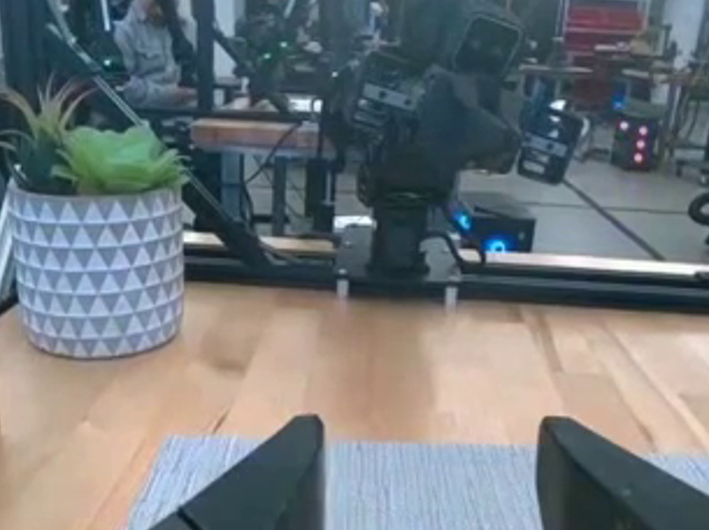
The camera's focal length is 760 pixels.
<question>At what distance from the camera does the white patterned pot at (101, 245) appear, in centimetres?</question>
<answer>The z-distance from the camera to the white patterned pot at (101, 245) is 54.8 centimetres.</answer>
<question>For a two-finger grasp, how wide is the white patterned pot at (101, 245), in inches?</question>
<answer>The span of the white patterned pot at (101, 245) from edge to edge is 4.8 inches.</answer>
